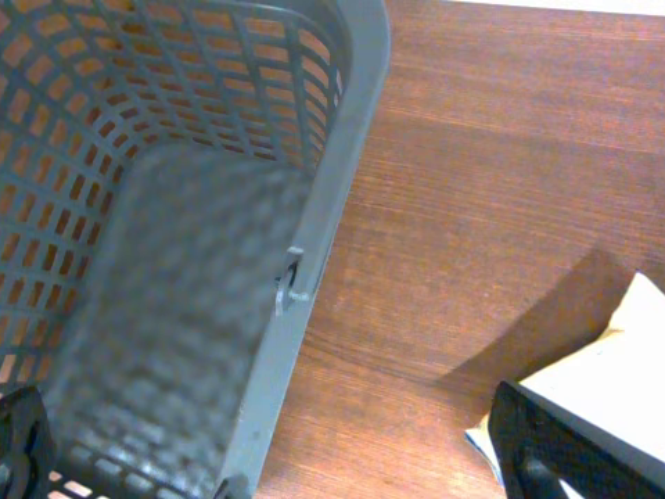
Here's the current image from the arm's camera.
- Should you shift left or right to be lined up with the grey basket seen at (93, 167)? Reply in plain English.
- Compared with the jaws, the grey basket seen at (93, 167) is off to the left.
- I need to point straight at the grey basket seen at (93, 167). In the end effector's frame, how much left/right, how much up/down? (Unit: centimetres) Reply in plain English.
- To center the grey basket seen at (93, 167) on the tool axis, the gripper moves 18.0 centimetres to the left and 5.2 centimetres down.
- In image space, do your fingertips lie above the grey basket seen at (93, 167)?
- No.
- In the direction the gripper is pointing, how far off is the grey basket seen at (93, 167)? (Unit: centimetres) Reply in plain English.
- The fingertips would draw level with the grey basket seen at (93, 167) after a forward move of 37.5 centimetres.
